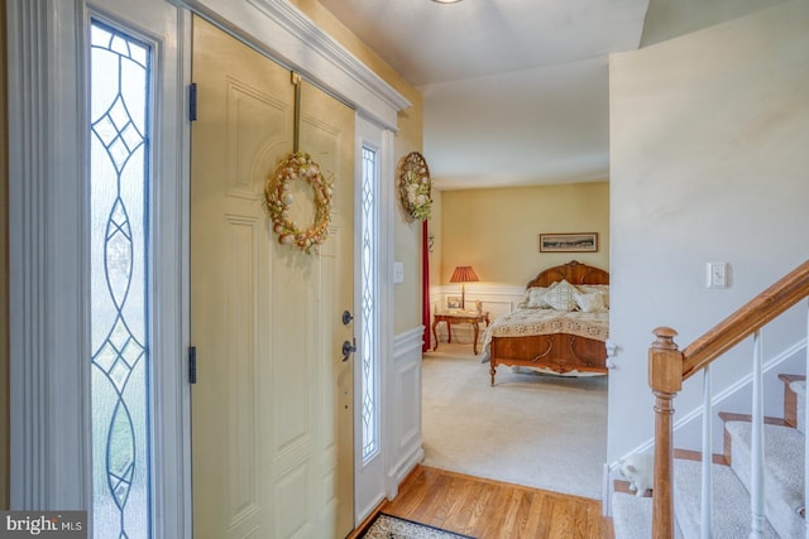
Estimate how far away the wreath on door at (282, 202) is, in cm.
158.4
